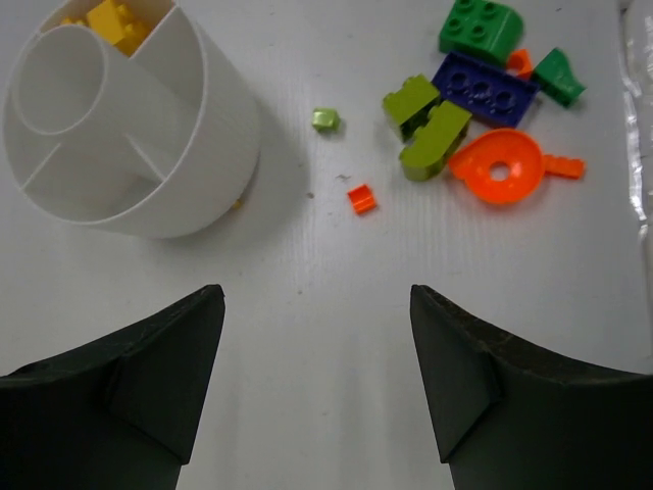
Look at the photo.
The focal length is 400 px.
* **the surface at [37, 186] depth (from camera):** 24.3 centimeters.
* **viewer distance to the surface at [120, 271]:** 33.2 centimeters.
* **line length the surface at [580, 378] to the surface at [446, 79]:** 24.9 centimeters.
